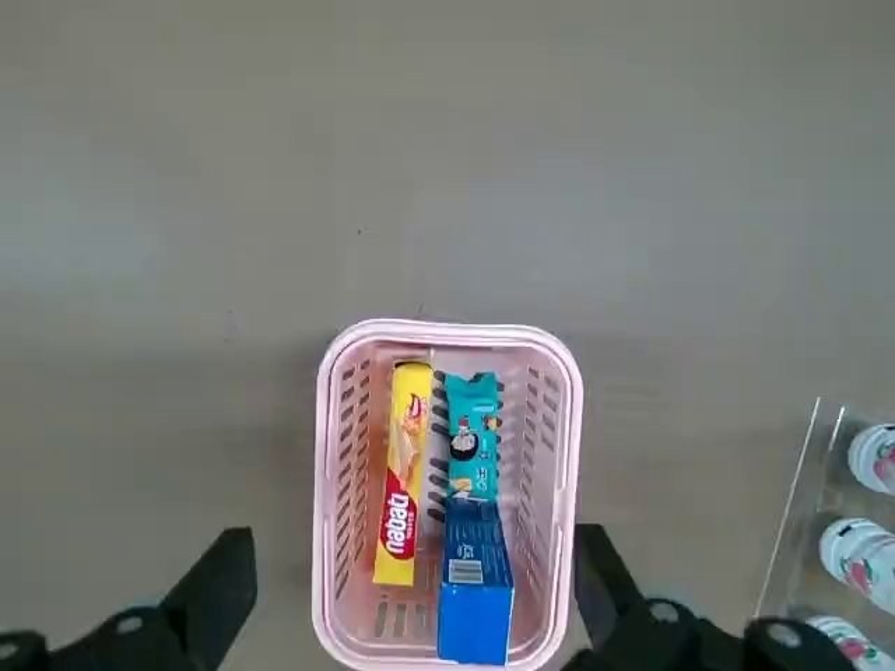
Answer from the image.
**On the screen, to get to the teal packet at column 470, row 397, which vertical direction does the pink basket at column 371, row 625 need to take?**
Up

**is a 5 cm opening between the fingers too small for the yellow packet at column 411, row 380? Write 1 for yes and 0 for no.**
0

**the move from the yellow packet at column 411, row 380 to the pink basket at column 371, row 625 in camera left/right, up/down, forward/back?**
3.4 cm to the left, 20.8 cm down, 0.3 cm back

**Does the teal packet at column 470, row 397 measure over 7.9 cm across? Write 1 for yes and 0 for no.**
0

